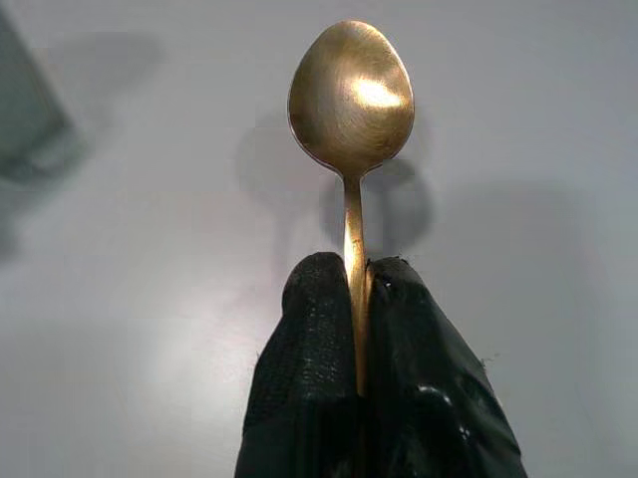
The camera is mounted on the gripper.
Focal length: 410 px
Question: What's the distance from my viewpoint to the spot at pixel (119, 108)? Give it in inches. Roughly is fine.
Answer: Around 8 inches.

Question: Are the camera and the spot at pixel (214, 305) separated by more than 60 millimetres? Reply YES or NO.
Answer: YES.

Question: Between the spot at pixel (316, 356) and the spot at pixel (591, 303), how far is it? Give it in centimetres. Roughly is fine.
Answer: Around 12 centimetres.

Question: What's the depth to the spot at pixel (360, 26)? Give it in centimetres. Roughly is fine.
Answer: Around 12 centimetres.

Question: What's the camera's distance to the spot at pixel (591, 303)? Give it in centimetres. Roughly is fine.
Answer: Around 14 centimetres.

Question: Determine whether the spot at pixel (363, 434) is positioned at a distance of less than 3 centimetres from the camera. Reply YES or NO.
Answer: NO.

